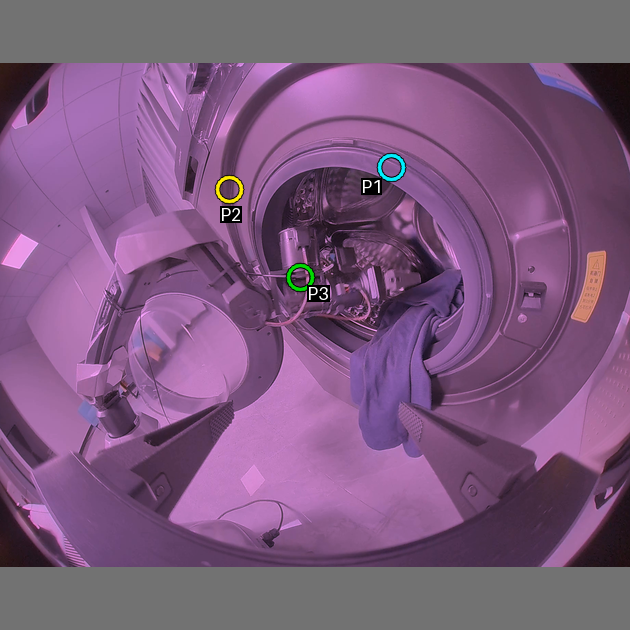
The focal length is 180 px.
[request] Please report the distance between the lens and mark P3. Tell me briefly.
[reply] Close to 0.207 m.
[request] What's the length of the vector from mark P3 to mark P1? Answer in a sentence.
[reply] They're about 0.144 m apart.
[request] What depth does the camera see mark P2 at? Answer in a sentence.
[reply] It's 0.214 m away.
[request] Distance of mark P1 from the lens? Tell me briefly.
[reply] 0.092 m or so.
